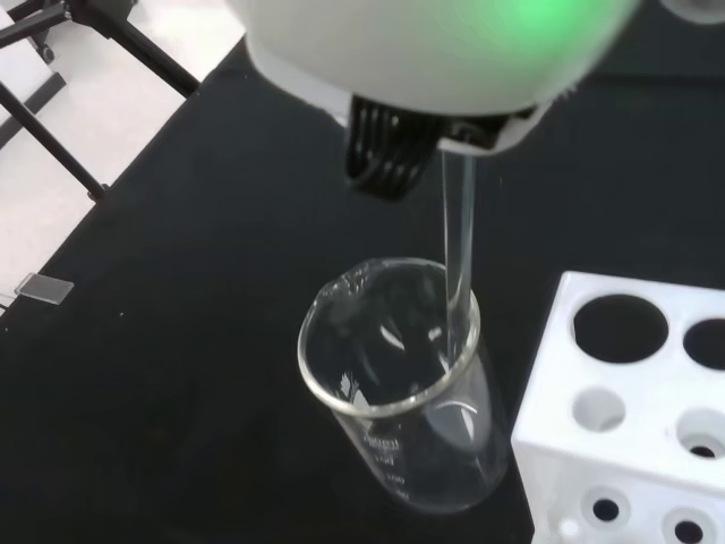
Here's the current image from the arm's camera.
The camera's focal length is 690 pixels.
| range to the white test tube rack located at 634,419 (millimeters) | 212 |
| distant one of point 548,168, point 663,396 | point 548,168 |
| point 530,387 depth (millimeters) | 228 |
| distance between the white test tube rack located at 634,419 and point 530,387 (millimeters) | 33 |
